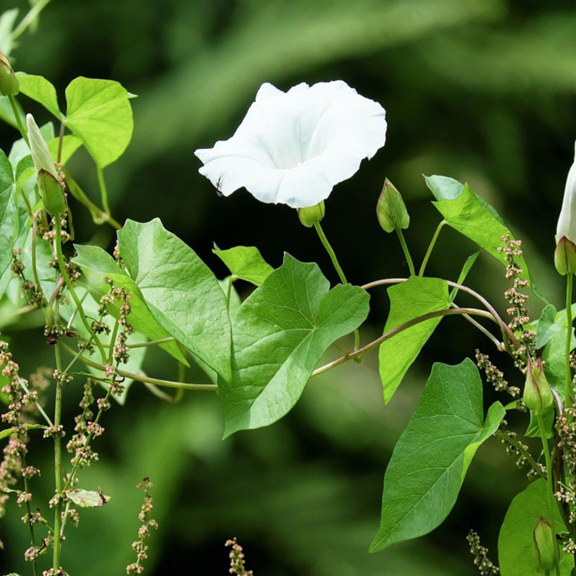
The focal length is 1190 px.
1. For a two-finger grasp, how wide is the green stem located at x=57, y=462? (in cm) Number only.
0.2
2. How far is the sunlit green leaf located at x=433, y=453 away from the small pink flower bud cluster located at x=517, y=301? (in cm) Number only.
5.1
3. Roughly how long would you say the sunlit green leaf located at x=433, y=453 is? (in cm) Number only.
6.1
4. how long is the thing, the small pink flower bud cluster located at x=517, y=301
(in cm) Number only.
4.1
